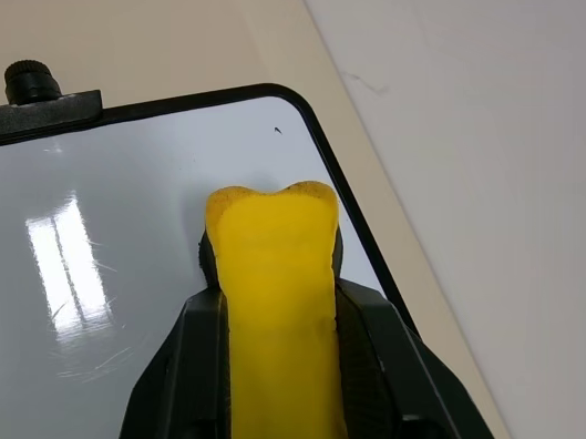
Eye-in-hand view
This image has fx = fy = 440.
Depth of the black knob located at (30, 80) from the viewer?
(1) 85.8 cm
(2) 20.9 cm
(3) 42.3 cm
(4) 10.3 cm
(4)
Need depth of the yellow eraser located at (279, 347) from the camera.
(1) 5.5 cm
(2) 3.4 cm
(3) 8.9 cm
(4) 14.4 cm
(3)
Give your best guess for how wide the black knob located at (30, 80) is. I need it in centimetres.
1.1 cm
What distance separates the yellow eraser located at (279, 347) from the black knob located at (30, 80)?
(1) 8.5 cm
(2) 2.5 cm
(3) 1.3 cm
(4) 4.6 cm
(1)
